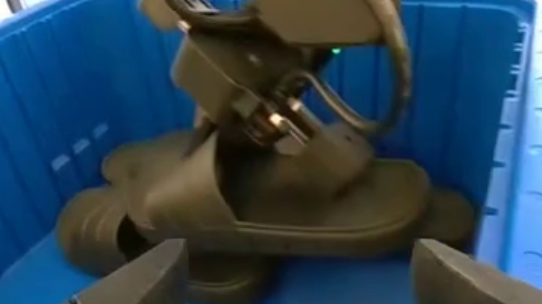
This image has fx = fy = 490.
### Looking at this photo, is the spot at (329, 247) or the spot at (503, 205) farther from where the picture was taken?
the spot at (329, 247)

### What is the distance between the camera and the spot at (457, 205) in centimeters?
about 36.4 cm

### how far away is the spot at (178, 227) from the camera in this shot
Measure in centimeters.
about 33.4 cm

